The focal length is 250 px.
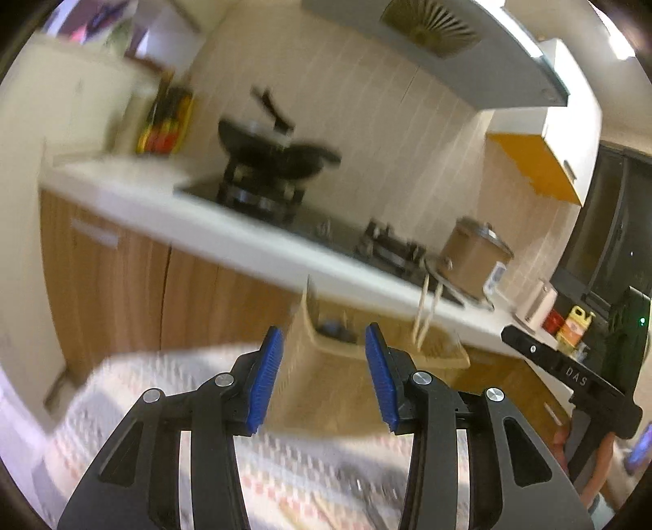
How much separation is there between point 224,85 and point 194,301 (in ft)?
2.617

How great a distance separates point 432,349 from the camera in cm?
26.5

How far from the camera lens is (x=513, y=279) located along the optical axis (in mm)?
1079

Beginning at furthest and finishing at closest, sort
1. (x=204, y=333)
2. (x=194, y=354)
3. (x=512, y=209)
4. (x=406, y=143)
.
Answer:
1. (x=512, y=209)
2. (x=406, y=143)
3. (x=204, y=333)
4. (x=194, y=354)

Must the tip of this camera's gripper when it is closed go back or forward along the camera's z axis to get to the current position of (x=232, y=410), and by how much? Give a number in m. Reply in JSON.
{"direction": "back", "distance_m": 0.065}

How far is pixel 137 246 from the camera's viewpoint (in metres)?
0.338

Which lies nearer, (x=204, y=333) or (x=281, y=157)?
(x=204, y=333)

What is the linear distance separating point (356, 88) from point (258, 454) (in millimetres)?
1043

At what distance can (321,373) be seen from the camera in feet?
0.604

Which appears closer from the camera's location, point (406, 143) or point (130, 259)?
point (130, 259)

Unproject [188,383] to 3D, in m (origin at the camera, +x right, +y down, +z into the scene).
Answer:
(-0.150, 0.124, 0.224)

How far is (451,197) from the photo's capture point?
984 millimetres

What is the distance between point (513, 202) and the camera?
1.024 m

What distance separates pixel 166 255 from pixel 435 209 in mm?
1009

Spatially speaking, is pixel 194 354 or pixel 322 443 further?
pixel 194 354

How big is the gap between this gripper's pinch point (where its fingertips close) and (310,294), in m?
0.096

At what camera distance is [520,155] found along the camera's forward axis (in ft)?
2.675

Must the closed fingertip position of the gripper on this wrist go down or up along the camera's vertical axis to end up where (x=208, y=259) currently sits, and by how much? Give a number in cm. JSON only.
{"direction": "up", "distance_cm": 5.1}

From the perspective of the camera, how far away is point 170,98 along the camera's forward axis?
522mm

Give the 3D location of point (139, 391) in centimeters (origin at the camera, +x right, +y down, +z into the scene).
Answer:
(-18.9, 12.3, 17.9)

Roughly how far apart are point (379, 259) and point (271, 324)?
298mm

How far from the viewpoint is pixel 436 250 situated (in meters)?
1.083

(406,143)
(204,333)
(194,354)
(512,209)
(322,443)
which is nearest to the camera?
(322,443)

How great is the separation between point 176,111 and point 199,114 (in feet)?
0.502

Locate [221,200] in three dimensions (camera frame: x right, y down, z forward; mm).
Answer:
(-207, -137, 457)

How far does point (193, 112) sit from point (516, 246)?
5.526 ft

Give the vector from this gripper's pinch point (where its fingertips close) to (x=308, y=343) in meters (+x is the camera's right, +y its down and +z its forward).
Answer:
(-0.012, 0.017, 0.042)
